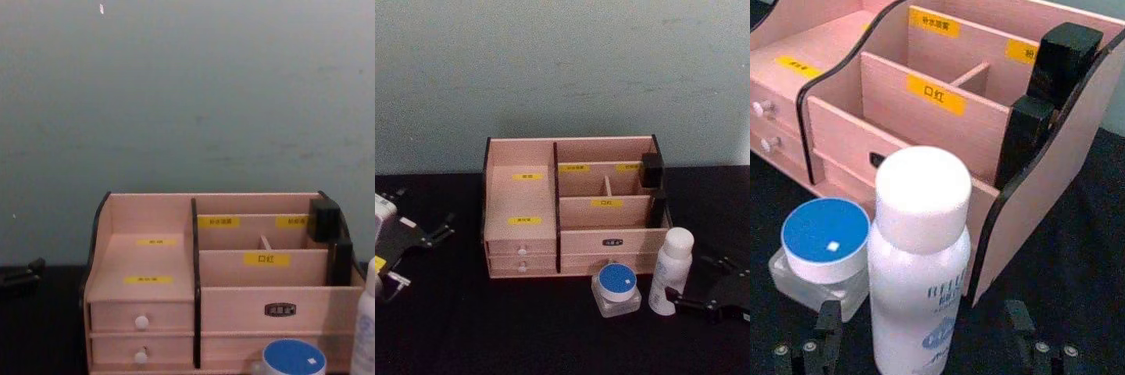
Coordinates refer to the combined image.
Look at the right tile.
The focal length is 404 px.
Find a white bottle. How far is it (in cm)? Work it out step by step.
Location: (919, 267)
Edge pixels: (867, 267), (966, 268)
Apparent size = √((966 − 867)² + (268 − 267)²) = 99 px
Real size ≈ 4.1 cm
Distance = focal length × real size / apparent size = 404 × 4.1 / 99 = 16.7 cm
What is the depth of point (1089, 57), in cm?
23.9
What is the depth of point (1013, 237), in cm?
27.0
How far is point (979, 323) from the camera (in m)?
0.260
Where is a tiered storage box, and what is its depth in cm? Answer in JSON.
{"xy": [917, 114], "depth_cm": 30.4}
